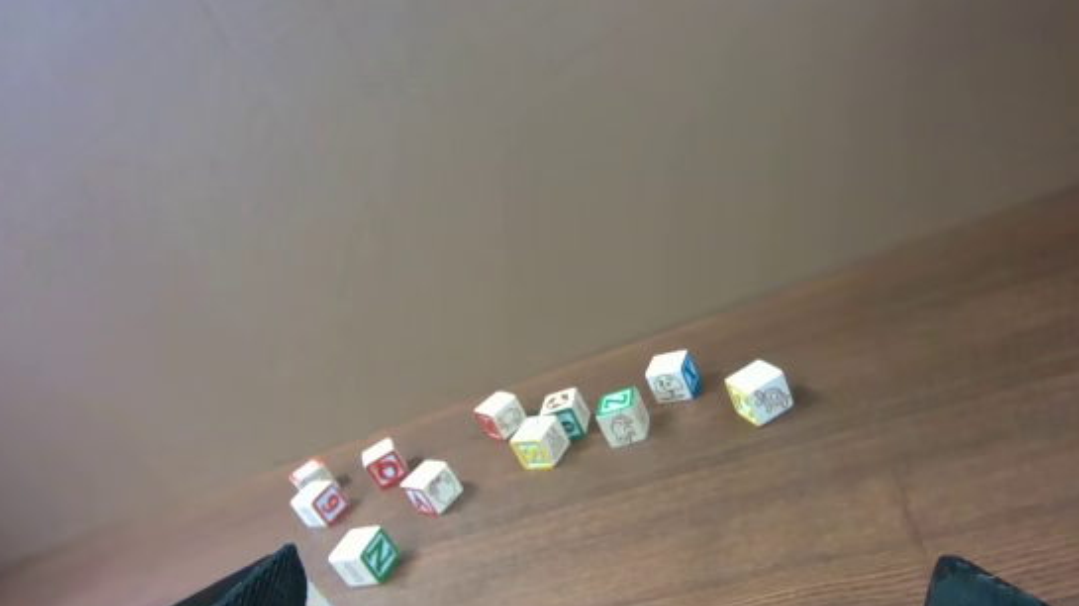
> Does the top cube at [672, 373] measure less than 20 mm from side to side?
No.
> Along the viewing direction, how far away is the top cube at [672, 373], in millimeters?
About 497 mm from the camera.
